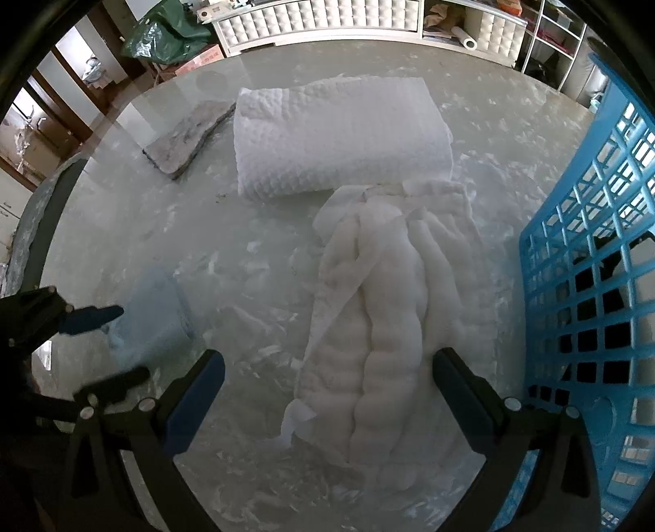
**Can you tell how far the spot at pixel 535,205 is from the camera? (in centimeters) Number only.**
13.3

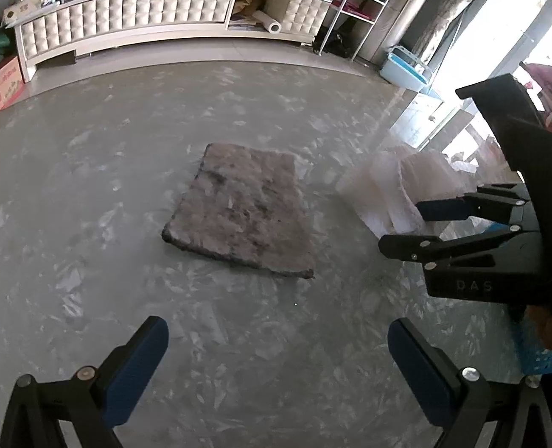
**Can you tell how far the spot at pixel 283,396 is from the camera? (in centimeters) Number only.**
11.8

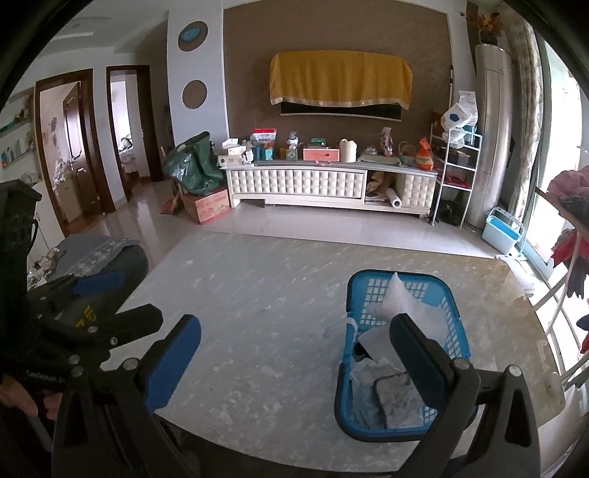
**Can you tell how far the spot at pixel 171,327 is from the camera? (in centimeters) Number only.**
40.7

